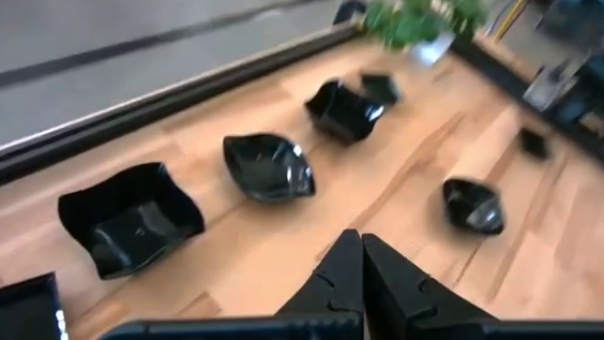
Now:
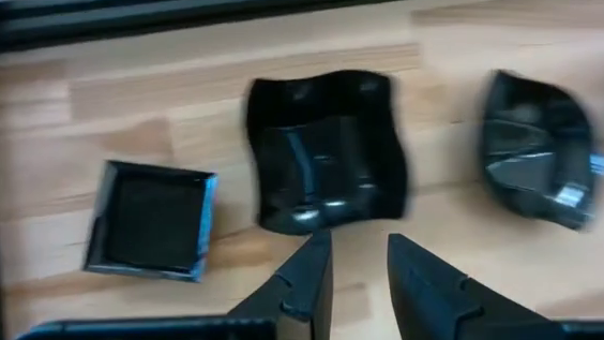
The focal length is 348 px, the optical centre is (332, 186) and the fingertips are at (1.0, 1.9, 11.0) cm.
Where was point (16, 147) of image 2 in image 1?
out of view
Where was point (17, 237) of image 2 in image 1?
out of view
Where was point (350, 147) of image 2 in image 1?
[152, 214]
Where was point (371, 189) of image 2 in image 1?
[180, 232]
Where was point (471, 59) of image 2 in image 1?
[211, 139]
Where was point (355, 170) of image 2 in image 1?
[163, 231]
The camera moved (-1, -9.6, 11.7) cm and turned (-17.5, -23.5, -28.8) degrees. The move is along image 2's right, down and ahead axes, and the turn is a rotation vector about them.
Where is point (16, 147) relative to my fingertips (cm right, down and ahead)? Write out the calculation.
Same point in image 1: out of view, so can't triangulate
Depth by eye ≈ 20.5 cm
Right of the camera ≈ -18.9 cm
Down from the camera ≈ -2.3 cm
Offset = (right, down, depth) - fingertips = (-18.9, -2.3, 20.5) - (1.0, 1.9, 11.0) = (-19.9, -4.2, 9.5) cm
Between the fingers? no
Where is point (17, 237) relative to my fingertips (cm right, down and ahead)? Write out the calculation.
Same point in image 1: out of view, so can't triangulate
Depth by eye ≈ 19.9 cm
Right of the camera ≈ -18.3 cm
Down from the camera ≈ 2.9 cm
Offset = (right, down, depth) - fingertips = (-18.3, 2.9, 19.9) - (1.0, 1.9, 11.0) = (-19.3, 1.0, 8.9) cm
Between the fingers? no
